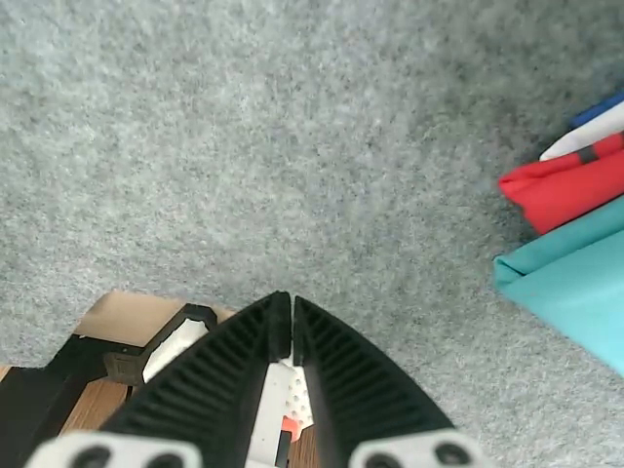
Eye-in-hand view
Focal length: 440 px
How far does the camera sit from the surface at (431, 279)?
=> 187 mm
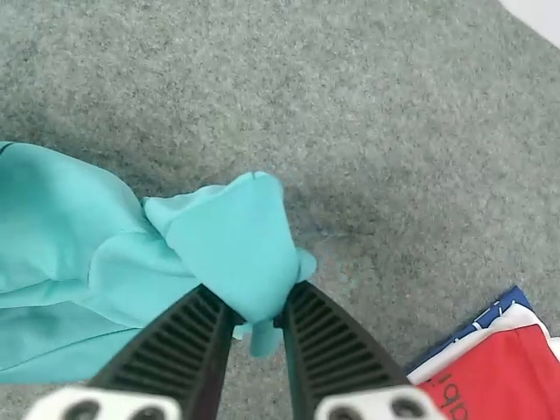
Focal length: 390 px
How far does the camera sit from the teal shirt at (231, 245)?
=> 120 mm
